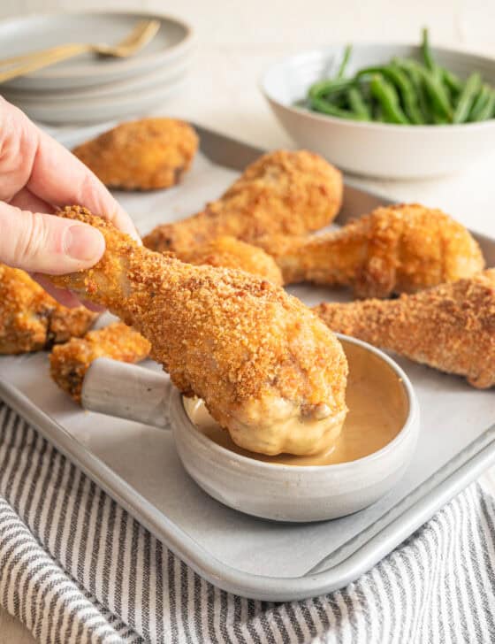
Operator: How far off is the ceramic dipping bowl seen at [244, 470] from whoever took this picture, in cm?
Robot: around 49.0 cm
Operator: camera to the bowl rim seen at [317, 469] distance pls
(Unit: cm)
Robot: around 48.6 cm
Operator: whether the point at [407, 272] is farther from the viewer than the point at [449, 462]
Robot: yes
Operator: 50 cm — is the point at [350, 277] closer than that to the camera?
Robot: no
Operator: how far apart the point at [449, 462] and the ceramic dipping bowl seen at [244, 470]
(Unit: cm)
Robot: around 10.0 cm
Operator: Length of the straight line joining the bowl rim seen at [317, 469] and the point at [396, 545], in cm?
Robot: around 4.3 cm
